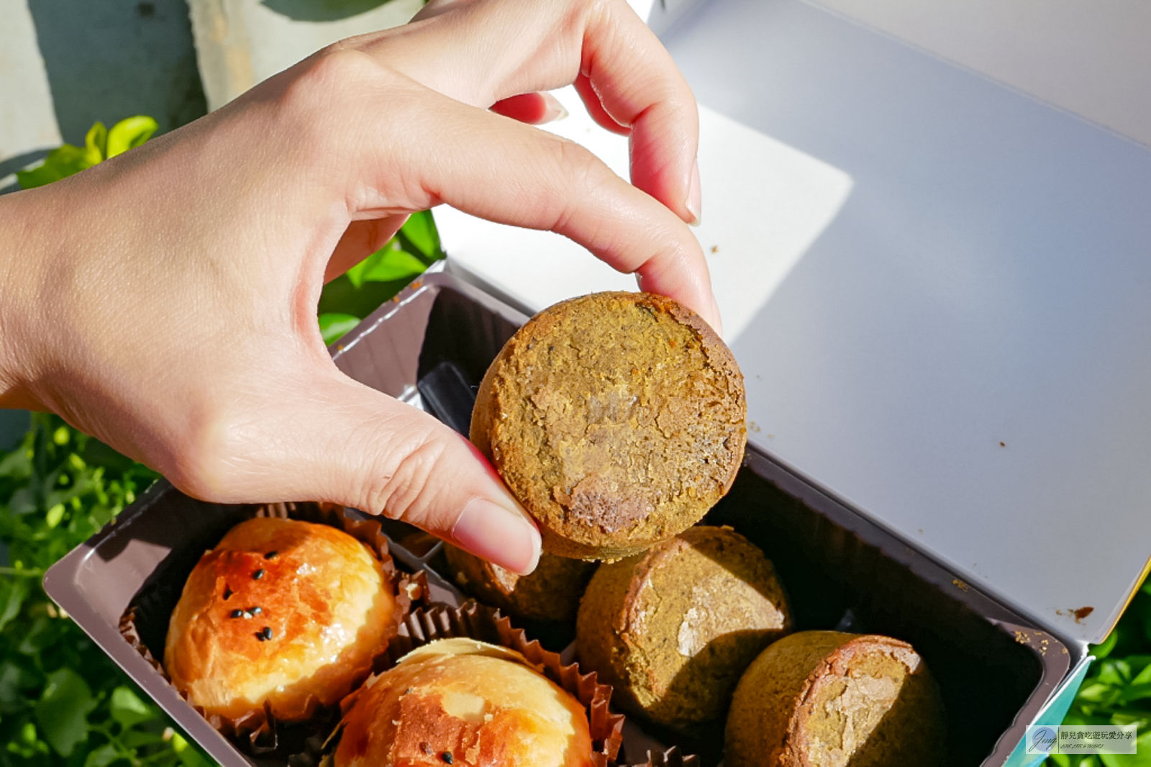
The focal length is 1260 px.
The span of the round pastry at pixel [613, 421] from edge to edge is 0.049 metres.
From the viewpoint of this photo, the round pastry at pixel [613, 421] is 0.235 metres away.
